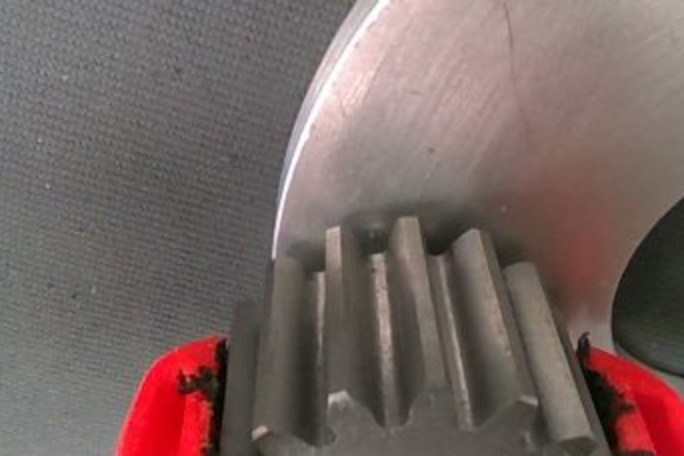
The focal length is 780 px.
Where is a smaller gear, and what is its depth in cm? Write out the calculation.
Location: (417, 445)
Edges: (223, 435), (589, 401)
Apparent size = sqrt((589 - 223)**2 + (435 - 401)**2) = 368 px
Physical size ~ 3.7 cm
Distance = focal length * physical size / apparent size = 780 * 3.7 / 368 = 7.8 cm
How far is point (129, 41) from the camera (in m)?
0.089
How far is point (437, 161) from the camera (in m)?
0.091
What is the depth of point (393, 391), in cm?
7.6
